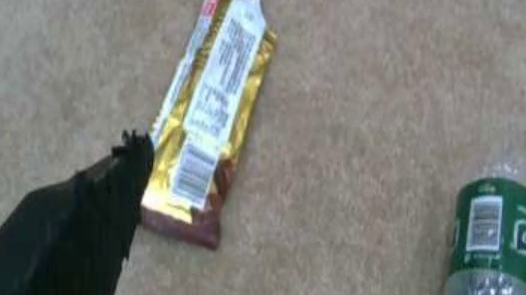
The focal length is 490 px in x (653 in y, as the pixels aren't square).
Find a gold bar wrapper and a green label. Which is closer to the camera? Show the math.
Gold bar wrapper: at (211, 110), depth ~ 36.3 cm
Green label: at (495, 264), depth ~ 29.7 cm
Comparison: 29.7 < 36.3
Answer: green label
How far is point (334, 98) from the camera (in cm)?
41.5
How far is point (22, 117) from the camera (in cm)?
35.5
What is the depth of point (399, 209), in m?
0.373
